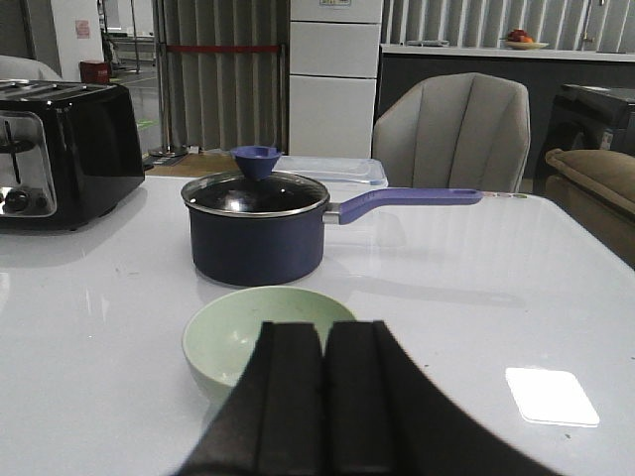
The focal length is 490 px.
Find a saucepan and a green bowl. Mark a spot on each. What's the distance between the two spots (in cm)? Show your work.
Saucepan: pixel (258, 229), depth ≈ 51.6 cm
Green bowl: pixel (230, 325), depth ≈ 42.3 cm
Difference across the image ≈ 8.4 cm
Depth difference = 51.6 - 42.3 = 9.3 cm
Total distance = sqrt(difference across the image^2 + depth difference^2) = sqrt(8.4^2 + 9.3^2) = 12.5 cm
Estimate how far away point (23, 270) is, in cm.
56.8
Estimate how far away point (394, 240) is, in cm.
69.1
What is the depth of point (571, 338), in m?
0.478
